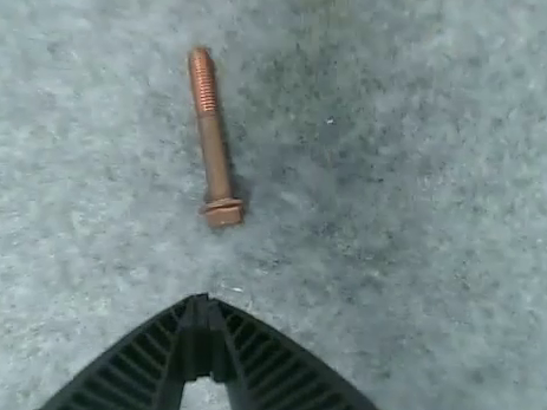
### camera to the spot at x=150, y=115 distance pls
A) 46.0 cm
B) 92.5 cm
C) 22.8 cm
C) 22.8 cm

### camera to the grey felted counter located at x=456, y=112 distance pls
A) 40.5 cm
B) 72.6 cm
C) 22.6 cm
C) 22.6 cm

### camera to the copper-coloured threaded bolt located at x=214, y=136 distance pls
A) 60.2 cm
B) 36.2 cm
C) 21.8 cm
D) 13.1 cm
C) 21.8 cm

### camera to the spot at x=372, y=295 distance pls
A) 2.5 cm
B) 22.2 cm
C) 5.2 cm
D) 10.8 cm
B) 22.2 cm

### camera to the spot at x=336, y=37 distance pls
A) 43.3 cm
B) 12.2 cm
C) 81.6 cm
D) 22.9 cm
D) 22.9 cm

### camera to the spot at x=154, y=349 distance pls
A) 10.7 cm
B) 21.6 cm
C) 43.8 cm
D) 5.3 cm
A) 10.7 cm

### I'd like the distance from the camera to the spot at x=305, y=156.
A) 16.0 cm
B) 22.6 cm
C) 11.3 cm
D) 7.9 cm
B) 22.6 cm

